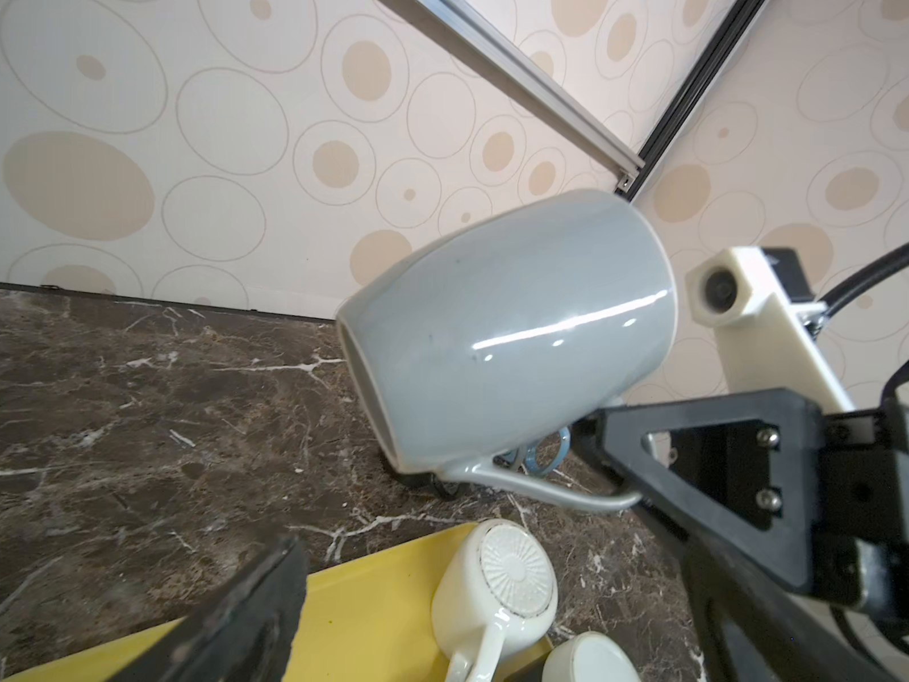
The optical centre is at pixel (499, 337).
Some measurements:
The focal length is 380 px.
xyz of the white mug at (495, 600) relative to the camera, in centimeters, axes x right, y down, z forward.
[-0.1, 18.6, 29.3]

Assuming the axes x right, y down, z forward, what is the location of the handle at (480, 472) in centimeters relative to the camera?
[-0.5, 4.0, 12.4]

